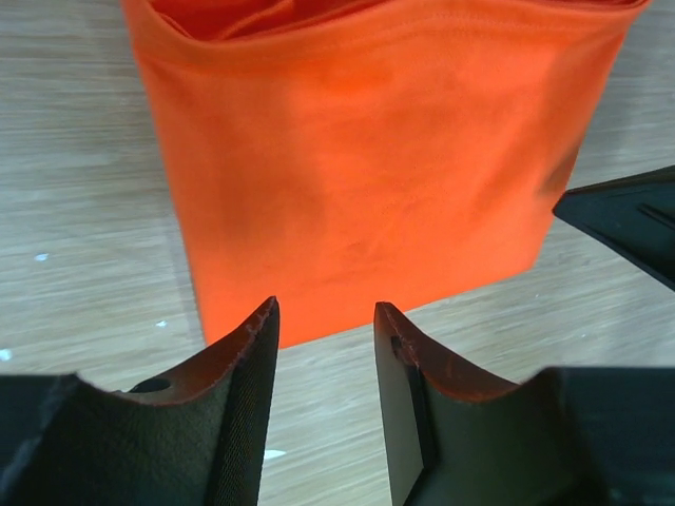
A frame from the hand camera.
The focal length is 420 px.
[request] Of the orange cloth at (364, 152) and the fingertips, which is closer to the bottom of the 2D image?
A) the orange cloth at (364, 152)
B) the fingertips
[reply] B
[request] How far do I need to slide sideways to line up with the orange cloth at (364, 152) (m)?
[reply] 0.016 m right
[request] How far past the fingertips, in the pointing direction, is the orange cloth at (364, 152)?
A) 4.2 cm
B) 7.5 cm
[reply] B
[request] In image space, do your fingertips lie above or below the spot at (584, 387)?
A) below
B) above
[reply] B
